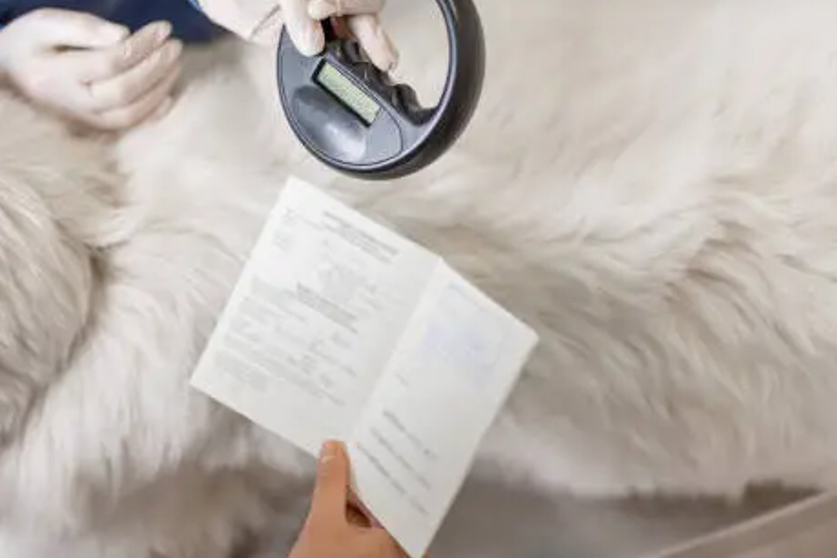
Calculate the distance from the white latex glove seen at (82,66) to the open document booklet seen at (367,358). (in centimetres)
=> 26.4 centimetres.
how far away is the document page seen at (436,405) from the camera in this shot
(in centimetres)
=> 109.7 centimetres.
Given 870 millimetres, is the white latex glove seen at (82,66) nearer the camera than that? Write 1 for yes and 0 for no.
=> 0
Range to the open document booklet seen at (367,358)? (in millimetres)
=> 1108 millimetres.
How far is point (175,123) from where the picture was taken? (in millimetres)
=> 1120 millimetres.
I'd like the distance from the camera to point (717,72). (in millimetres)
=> 1110 millimetres.
